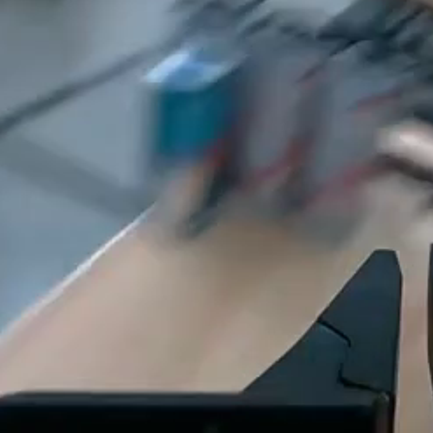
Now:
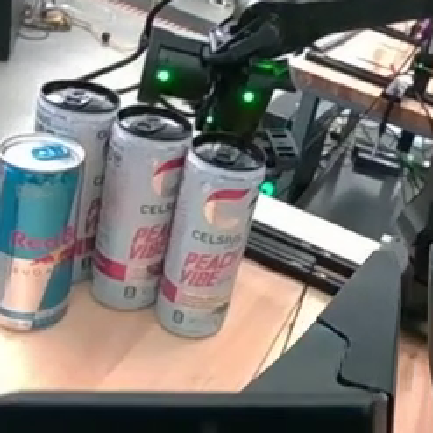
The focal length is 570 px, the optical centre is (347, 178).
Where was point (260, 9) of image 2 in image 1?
moved
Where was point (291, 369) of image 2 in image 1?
on the gripper
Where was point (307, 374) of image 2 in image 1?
on the gripper
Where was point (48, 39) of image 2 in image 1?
out of view
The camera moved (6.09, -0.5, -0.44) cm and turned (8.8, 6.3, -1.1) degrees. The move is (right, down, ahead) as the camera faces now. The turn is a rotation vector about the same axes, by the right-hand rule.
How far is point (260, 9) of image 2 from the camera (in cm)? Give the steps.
In image 1: it moved, so can't triangulate
Depth ≈ 53.5 cm
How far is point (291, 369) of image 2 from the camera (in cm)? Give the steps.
In image 1: it moves with the camera, so can't triangulate
Depth ≈ 6.2 cm
